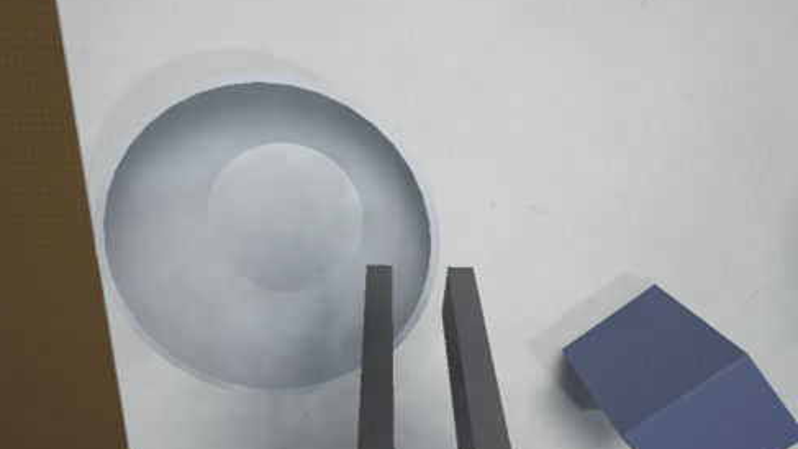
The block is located 10.8 centimeters from the end effector's fingertips.
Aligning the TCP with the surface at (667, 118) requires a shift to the right.
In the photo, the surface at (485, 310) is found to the right of the gripper.
